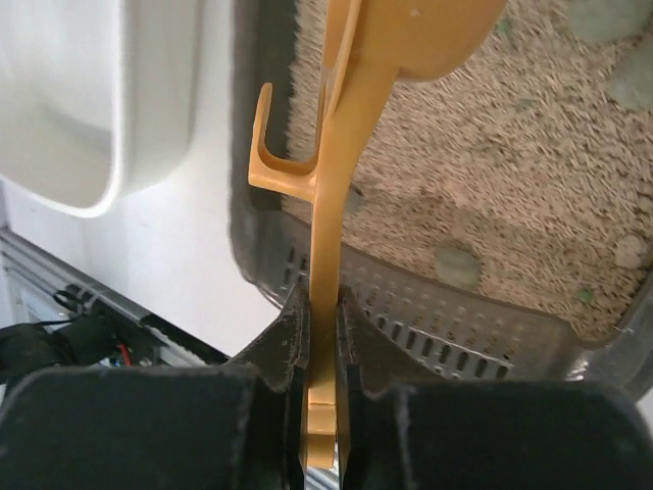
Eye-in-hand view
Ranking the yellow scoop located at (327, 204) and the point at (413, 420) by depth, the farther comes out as the yellow scoop located at (327, 204).
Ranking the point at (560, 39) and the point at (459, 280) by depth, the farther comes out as the point at (459, 280).
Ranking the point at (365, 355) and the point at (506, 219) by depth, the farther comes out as the point at (506, 219).
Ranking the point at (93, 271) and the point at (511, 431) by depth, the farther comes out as the point at (93, 271).
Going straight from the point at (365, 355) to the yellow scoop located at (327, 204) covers 4 cm.
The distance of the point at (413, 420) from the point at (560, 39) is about 24 cm.
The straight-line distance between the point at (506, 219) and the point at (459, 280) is 5 cm.
